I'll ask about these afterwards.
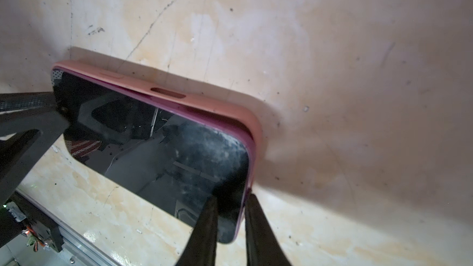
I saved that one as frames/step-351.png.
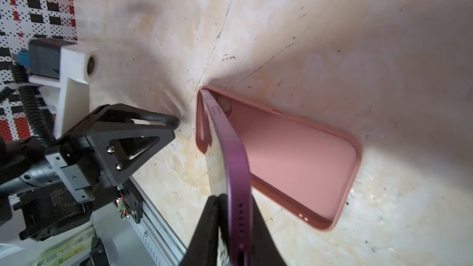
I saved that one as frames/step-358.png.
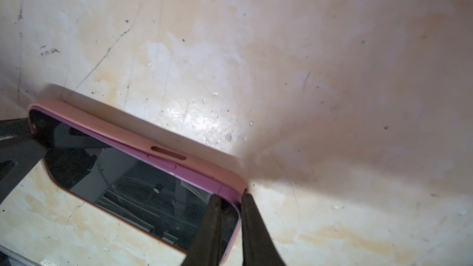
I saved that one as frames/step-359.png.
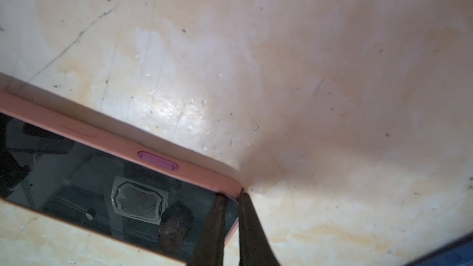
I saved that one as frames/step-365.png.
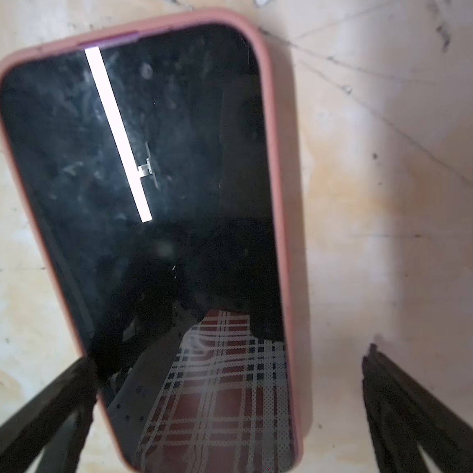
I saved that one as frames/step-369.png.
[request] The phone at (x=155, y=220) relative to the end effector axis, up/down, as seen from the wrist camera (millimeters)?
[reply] Just 50 mm up.
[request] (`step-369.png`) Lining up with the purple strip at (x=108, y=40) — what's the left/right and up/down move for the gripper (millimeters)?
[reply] Slide 28 mm left and 94 mm up.
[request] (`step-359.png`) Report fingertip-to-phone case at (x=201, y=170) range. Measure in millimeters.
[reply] Something like 24 mm.
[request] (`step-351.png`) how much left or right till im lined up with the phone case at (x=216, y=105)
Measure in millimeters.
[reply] Best guess: 6 mm left.
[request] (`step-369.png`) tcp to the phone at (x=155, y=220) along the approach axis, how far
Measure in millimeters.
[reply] Roughly 14 mm.
